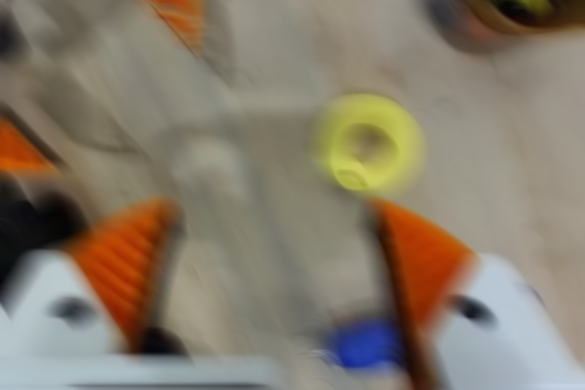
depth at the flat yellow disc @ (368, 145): 397 mm
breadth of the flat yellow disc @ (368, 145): 89 mm
